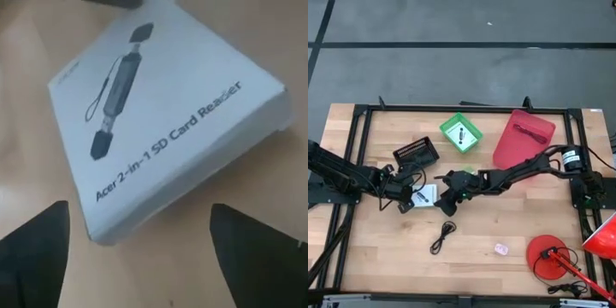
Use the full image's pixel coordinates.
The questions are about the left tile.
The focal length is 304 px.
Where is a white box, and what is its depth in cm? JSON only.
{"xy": [163, 111], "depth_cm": 12.0}
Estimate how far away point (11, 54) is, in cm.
26.3
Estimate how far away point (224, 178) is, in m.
0.120
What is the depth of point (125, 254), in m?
0.136
